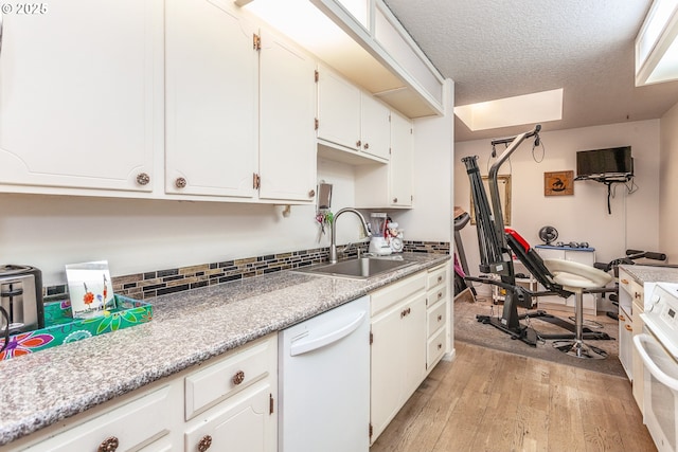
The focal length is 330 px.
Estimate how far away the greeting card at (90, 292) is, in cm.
102.5
